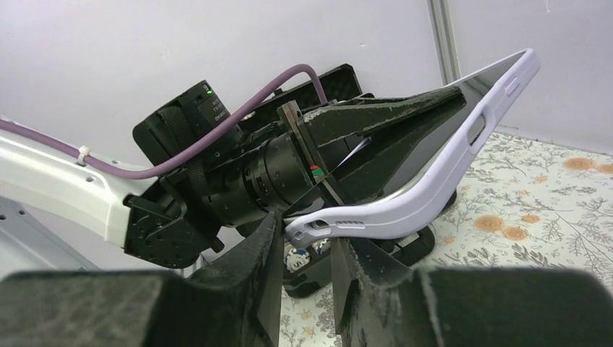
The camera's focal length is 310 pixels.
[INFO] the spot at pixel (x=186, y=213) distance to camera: 24.6 centimeters
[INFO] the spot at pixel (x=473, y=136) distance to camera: 10.4 centimeters
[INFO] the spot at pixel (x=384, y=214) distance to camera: 9.0 centimeters
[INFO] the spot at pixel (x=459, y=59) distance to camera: 72.6 centimeters
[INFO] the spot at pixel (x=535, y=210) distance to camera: 46.6 centimeters
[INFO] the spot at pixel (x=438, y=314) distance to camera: 3.2 centimeters
